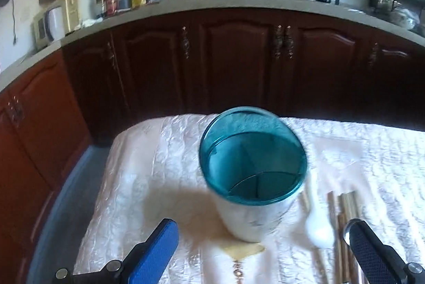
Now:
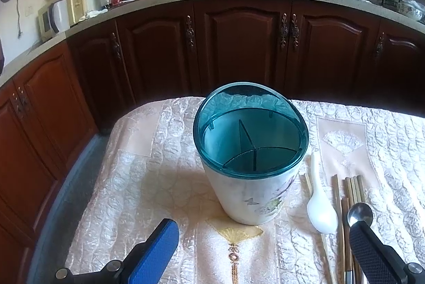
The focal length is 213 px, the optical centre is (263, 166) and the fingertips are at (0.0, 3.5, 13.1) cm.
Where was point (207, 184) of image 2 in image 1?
[209, 204]
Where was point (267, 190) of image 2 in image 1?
[270, 213]
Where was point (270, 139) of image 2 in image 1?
[271, 163]
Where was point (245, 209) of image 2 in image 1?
[248, 229]
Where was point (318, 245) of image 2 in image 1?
[316, 260]
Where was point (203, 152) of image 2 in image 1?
[208, 178]
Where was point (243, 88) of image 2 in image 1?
[244, 113]
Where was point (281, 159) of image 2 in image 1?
[282, 185]
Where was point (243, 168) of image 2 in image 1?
[247, 194]
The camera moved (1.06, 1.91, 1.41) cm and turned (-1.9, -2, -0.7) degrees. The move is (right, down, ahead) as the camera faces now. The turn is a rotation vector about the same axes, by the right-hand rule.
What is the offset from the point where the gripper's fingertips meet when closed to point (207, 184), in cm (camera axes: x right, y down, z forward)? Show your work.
Match in image 1: (209, 204)
Lens distortion: too large to triangulate
Estimated depth ≈ 30.7 cm
Right of the camera ≈ -8.3 cm
Down from the camera ≈ 2.7 cm
Offset = (right, down, depth) - fingertips = (-8.3, 2.7, 30.7) - (0.0, 3.5, 13.1) = (-8.3, -0.8, 17.6) cm
Would closing now pinch that exact spot? no
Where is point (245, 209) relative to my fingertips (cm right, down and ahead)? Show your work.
Match in image 1: (248, 229)
Lens distortion: too large to triangulate
Estimated depth ≈ 23.6 cm
Right of the camera = (x - centre x) · depth / focal length = (245 - 263) · 23.6 / 213 = -2.0 cm
Down from the camera = (y - centre y) · depth / focal length = (209 - 166) · 23.6 / 213 = 4.8 cm
Offset = (right, down, depth) - fingertips = (-2.0, 4.8, 23.6) - (0.0, 3.5, 13.1) = (-2.0, 1.3, 10.5) cm
Would closing now pinch that exact spot? no
